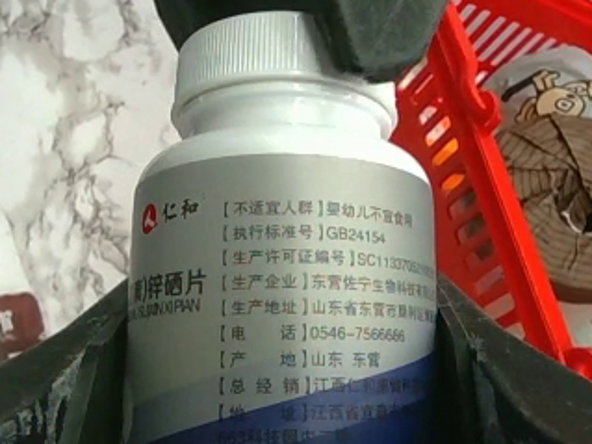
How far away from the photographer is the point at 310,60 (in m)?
0.112

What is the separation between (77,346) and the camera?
106 mm

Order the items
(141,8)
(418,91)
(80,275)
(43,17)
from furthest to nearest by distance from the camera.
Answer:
(141,8) → (43,17) → (80,275) → (418,91)

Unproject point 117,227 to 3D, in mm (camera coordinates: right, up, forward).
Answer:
(-124, -3, 514)

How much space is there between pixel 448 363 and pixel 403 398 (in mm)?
15

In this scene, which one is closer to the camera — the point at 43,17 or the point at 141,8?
the point at 43,17

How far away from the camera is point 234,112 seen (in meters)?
0.112

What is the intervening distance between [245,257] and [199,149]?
19mm

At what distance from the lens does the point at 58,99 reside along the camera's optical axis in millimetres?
538

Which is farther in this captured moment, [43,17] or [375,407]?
[43,17]

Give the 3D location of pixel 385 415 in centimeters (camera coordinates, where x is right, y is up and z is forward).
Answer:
(1.2, -2.6, 9.8)

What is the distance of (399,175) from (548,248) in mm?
296

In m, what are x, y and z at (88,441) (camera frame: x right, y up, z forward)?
(-0.028, -0.030, 0.101)

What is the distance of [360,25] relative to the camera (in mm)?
106

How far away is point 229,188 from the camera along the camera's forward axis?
10.3cm

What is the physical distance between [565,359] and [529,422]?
0.887ft

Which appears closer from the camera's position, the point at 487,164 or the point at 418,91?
the point at 487,164

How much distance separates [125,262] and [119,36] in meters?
0.209

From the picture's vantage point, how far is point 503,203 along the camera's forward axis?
14.26 inches

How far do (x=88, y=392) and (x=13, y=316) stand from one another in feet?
1.126

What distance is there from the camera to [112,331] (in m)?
0.113

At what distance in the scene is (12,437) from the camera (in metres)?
0.078

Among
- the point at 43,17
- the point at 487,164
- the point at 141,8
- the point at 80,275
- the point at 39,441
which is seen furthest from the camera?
the point at 141,8
